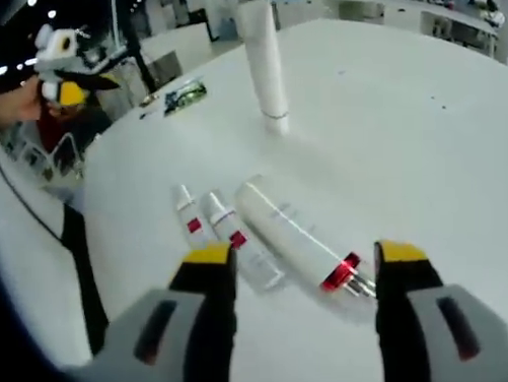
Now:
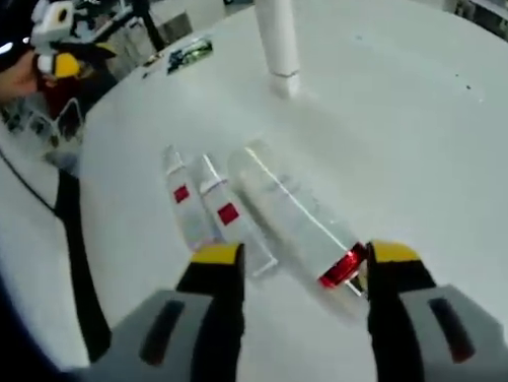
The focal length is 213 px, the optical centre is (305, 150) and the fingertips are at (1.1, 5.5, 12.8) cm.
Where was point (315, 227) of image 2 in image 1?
[313, 245]
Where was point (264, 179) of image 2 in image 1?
[266, 208]
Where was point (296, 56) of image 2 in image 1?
[286, 99]
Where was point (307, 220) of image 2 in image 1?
[307, 240]
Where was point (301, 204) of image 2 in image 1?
[300, 227]
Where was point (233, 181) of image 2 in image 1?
[240, 212]
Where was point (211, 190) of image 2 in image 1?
[220, 221]
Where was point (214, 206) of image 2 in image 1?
[225, 234]
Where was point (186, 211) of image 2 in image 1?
[199, 240]
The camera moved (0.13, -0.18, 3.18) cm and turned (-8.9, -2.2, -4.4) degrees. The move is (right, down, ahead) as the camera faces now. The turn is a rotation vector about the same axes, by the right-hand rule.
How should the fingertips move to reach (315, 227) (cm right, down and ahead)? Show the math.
Match in image 1: (313, 245)
Lens distortion: too large to triangulate
Depth by eye ≈ 13.3 cm
Right of the camera ≈ 0.6 cm
Down from the camera ≈ 5.1 cm
From the fingertips = (right, down, depth) - fingertips = (0.6, 5.1, 13.3) - (1.1, 5.5, 12.8) = (-0.5, -0.4, 0.5) cm
Would the fingertips close on that exact spot? maybe
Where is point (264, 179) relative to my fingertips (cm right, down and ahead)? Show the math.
Match in image 1: (266, 208)
Lens distortion: small
Corrected for the turn = (266, 208) rotated by (8.9, 2.2, 4.4) degrees = (272, 171)
Shift in x = 272 - 264 = 8 px, too small to triangulate
Depth by eye ≈ 15.8 cm
Right of the camera ≈ -3.2 cm
Down from the camera ≈ 2.2 cm
From the fingertips = (right, down, depth) - fingertips = (-3.2, 2.2, 15.8) - (1.1, 5.5, 12.8) = (-4.3, -3.3, 3.0) cm
Would the fingertips close on that exact spot? no
